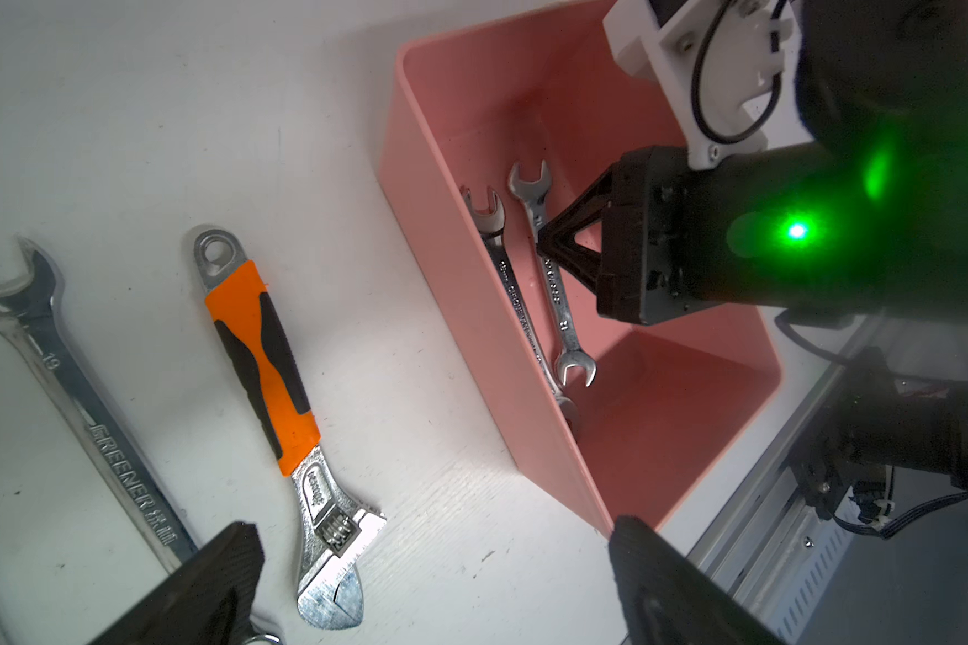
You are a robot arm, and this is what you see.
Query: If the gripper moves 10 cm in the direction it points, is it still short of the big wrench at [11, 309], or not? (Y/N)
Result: N
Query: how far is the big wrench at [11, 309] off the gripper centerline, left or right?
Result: Left: 18.5 cm
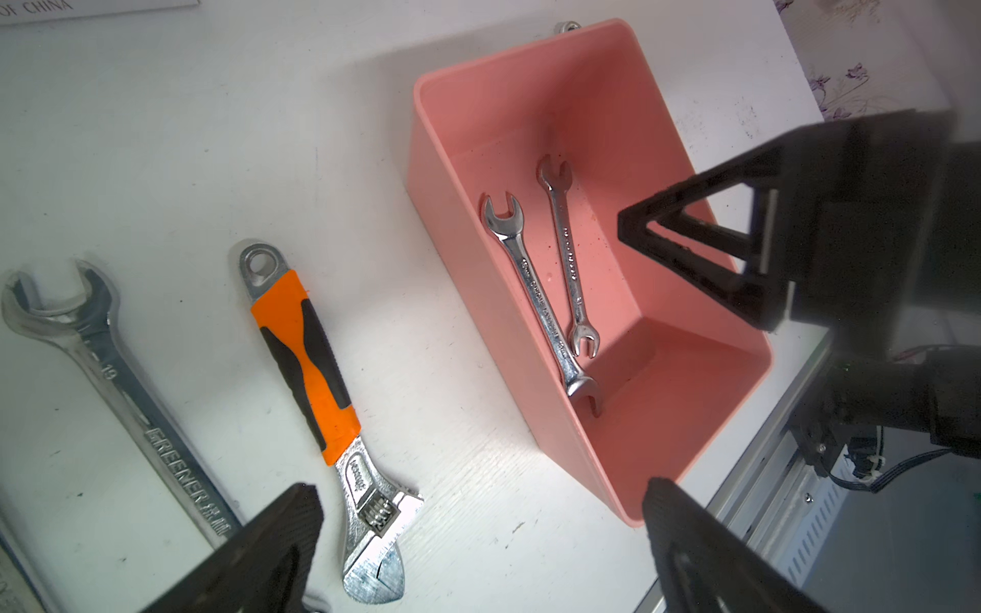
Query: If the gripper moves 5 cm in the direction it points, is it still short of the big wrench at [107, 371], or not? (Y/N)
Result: Y
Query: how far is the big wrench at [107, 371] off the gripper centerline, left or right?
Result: Left: 18.2 cm
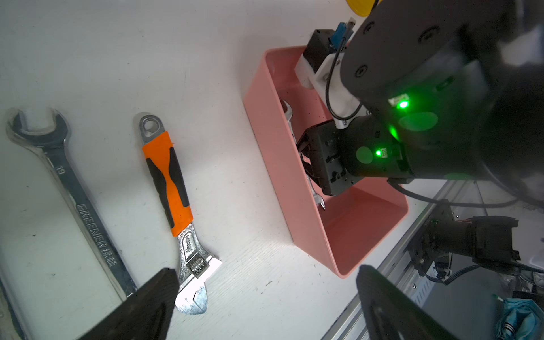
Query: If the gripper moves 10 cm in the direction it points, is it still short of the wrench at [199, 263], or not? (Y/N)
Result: N
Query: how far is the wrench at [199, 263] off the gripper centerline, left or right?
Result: Left: 7.5 cm
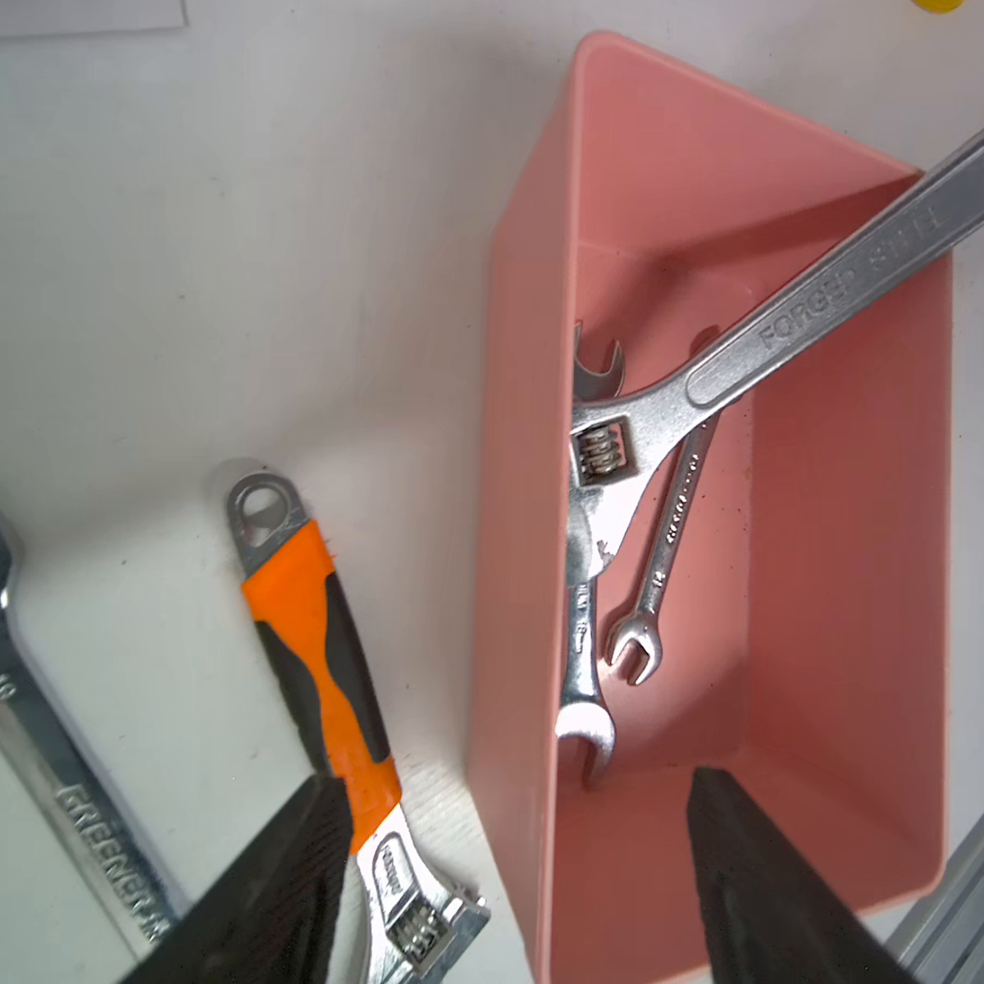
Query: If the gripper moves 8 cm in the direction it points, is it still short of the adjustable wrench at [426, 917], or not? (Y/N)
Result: N
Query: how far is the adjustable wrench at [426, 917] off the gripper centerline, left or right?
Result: Left: 3.4 cm
